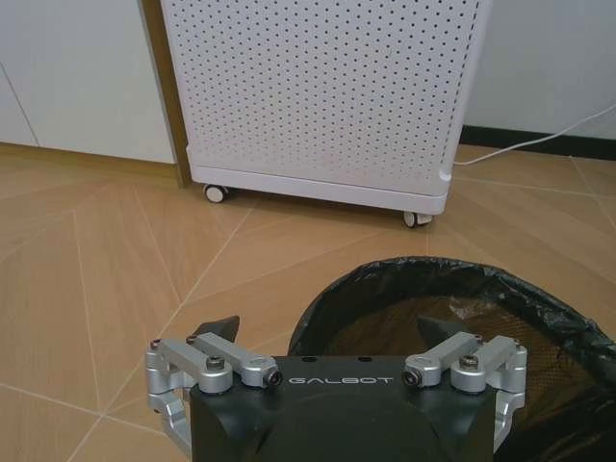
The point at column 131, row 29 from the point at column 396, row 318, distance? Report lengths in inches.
about 29 inches
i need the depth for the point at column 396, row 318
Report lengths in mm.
about 360 millimeters
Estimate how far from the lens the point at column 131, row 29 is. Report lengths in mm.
about 733 millimeters
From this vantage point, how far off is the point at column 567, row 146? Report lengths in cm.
about 111 centimeters
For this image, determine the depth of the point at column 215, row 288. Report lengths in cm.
about 68 centimeters
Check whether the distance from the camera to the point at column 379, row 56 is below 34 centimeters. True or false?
false
